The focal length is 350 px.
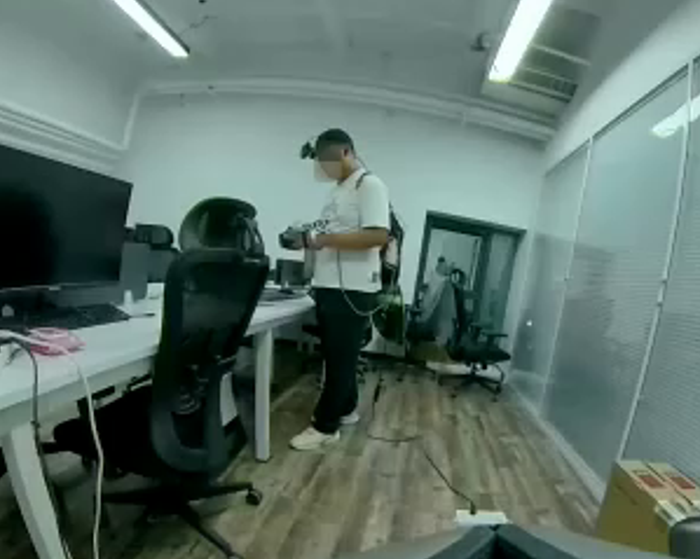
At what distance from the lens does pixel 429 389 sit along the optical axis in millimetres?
3088

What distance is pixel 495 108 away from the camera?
11.344ft

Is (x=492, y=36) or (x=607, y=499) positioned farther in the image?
(x=492, y=36)

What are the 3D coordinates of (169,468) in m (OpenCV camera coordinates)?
(-0.536, 0.490, 0.925)

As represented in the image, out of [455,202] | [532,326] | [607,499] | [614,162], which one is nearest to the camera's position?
[607,499]

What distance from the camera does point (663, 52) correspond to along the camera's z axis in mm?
1371

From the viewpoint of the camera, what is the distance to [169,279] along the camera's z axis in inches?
33.99

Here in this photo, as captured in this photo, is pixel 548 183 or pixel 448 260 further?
pixel 448 260

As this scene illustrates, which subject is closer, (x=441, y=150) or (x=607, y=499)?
(x=607, y=499)

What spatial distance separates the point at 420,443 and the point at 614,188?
6.736 ft

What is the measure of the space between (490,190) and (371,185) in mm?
2368

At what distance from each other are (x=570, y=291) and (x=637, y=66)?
1.629 m

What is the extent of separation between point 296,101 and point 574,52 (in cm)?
283.2

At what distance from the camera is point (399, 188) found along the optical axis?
3.863m

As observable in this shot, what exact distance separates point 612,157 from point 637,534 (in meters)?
2.241

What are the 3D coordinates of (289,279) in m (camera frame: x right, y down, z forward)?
(-0.512, -0.004, 3.155)

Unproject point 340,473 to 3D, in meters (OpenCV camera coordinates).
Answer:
(-0.096, 0.946, 1.634)

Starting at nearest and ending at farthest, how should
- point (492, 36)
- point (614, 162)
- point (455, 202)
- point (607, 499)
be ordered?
point (607, 499), point (614, 162), point (492, 36), point (455, 202)

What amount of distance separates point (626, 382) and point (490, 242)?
2.870 m

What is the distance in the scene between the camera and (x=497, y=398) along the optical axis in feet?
9.621

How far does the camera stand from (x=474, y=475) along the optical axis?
1.612 m

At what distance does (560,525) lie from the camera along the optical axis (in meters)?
1.127

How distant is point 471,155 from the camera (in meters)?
3.732
